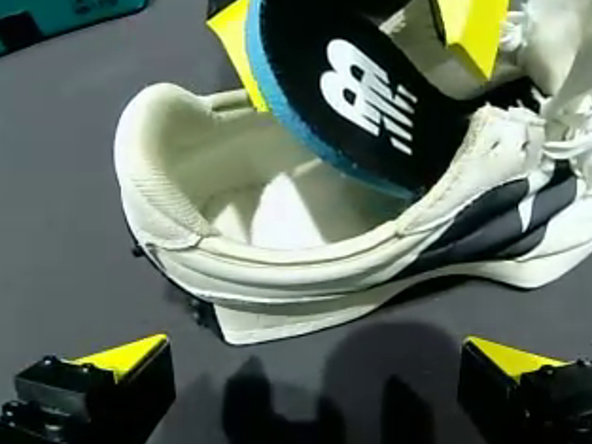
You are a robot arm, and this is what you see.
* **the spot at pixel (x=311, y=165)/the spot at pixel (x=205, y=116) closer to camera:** the spot at pixel (x=205, y=116)
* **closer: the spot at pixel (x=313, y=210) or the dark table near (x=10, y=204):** the spot at pixel (x=313, y=210)
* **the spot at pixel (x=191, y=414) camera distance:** 7.1 in
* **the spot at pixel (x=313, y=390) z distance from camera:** 7.0 in
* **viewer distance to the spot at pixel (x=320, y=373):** 7.2 in
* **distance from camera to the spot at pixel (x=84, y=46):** 12.2 in
